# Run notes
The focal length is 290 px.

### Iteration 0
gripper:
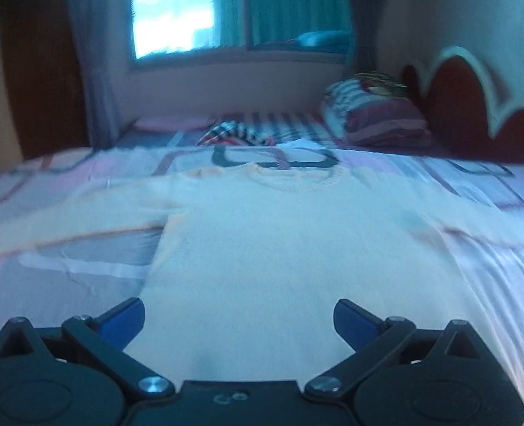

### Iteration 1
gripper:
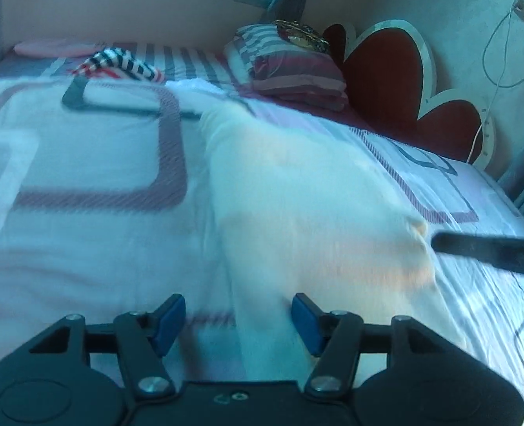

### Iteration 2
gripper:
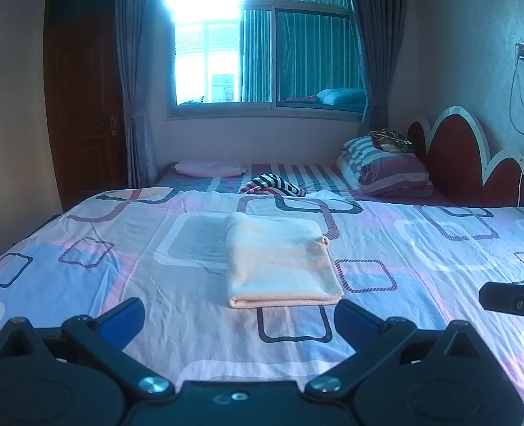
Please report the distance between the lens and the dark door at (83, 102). 204.6cm.
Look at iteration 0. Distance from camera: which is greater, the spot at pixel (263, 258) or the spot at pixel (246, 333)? The spot at pixel (263, 258).
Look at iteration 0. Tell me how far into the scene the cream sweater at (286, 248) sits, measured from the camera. 33.1cm.
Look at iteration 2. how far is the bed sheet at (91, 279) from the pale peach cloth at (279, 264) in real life 33.5cm.
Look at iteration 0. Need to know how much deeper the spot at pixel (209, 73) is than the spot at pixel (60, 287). 159.4cm.
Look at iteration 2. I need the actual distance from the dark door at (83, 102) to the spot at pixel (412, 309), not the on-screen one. 264.5cm.
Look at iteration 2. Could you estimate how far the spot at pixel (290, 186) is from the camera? 135.5cm.
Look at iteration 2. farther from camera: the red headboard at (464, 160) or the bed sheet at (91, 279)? The red headboard.
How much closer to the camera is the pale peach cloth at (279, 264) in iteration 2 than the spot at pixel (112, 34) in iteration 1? 84.5cm.
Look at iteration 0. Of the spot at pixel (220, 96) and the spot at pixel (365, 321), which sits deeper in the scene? The spot at pixel (220, 96).
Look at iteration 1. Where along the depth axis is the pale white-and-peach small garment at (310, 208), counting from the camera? 21.2cm.
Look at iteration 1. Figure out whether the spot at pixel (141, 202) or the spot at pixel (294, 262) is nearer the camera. The spot at pixel (294, 262).
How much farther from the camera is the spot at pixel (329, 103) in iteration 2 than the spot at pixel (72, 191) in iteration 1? 220.3cm.
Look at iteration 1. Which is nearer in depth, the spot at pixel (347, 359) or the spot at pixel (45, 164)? The spot at pixel (347, 359).
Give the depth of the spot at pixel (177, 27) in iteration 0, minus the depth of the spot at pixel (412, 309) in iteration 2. 140.5cm.
